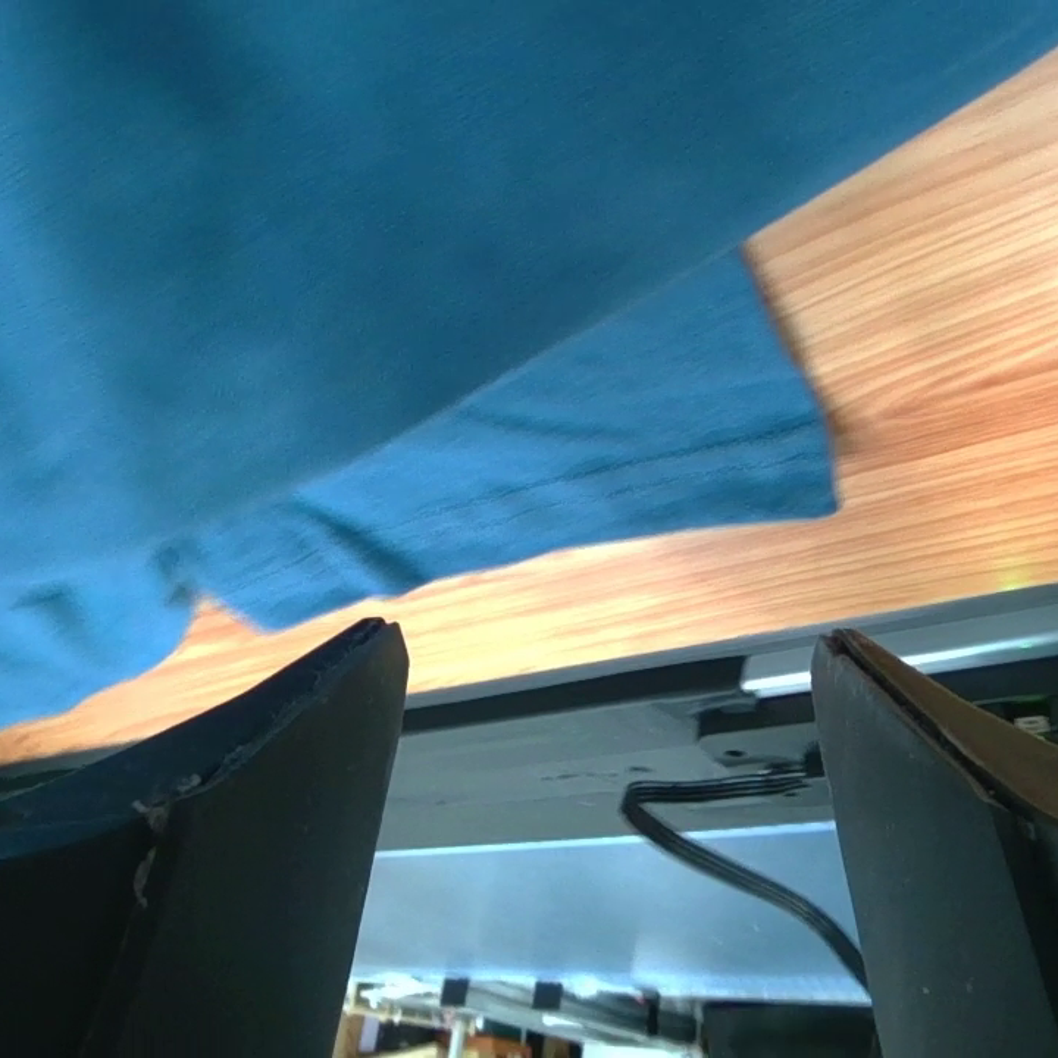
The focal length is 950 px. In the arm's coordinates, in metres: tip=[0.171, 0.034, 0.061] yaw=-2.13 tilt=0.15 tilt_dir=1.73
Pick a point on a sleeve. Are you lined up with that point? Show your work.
Sleeve: at (565, 485)
Going straight down, the gripper lands at: (635, 398)
Offset right in the image ≈ -0.015 m
Offset up in the image ≈ -0.029 m
Image right, in the arm's axes = (cos(yaw), sin(yaw)) = (cos(-2.13), sin(-2.13)) = (-0.531, -0.848)
Image up, in the arm's axes = (-sin(yaw), cos(yaw)) = (0.848, -0.531)
Move = offset right · image right + offset up · image up = -0.015 · (-0.531, -0.848) + (-0.029) · (0.848, -0.531) = (-0.017, 0.028) m
Goal = tip + move = (0.171, 0.034) + (-0.017, 0.028) = (0.154, 0.062) m
Distance to move = √((-0.017)² + 0.028²) = 0.033 m
Lined up (within 0.02 m)? 0.033 ≥ 0.02, so no
